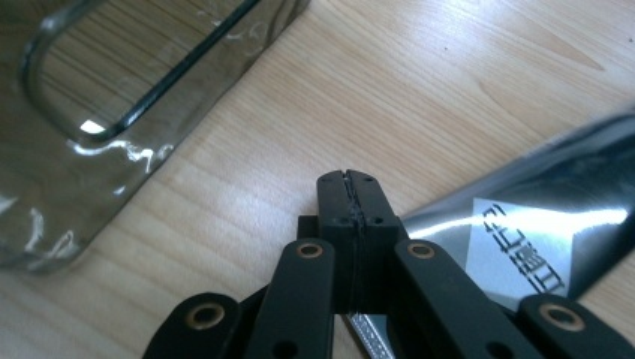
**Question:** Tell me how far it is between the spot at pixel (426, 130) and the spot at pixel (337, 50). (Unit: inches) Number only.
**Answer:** 2.0

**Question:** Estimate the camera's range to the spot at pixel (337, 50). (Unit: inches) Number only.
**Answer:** 5.6

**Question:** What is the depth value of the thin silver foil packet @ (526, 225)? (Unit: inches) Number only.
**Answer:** 3.9

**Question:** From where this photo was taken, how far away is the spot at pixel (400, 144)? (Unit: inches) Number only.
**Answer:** 5.1

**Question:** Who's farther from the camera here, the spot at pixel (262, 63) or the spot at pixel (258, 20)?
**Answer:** spot at pixel (262, 63)

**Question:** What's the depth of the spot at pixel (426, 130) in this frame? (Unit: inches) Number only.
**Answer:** 5.3

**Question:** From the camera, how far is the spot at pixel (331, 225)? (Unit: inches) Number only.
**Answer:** 3.0

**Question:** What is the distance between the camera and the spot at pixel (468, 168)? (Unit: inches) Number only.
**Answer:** 5.2

